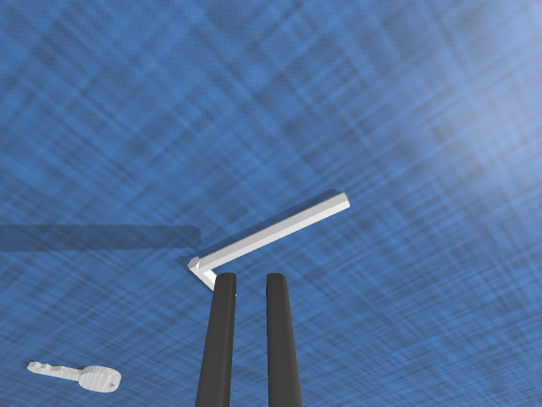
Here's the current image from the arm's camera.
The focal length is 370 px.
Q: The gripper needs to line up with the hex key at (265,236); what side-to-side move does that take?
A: Maybe 0.005m to the right.
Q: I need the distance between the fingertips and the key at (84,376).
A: approx 0.128m
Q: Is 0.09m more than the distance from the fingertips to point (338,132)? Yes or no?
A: yes
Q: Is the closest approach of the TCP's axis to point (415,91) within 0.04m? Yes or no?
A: no
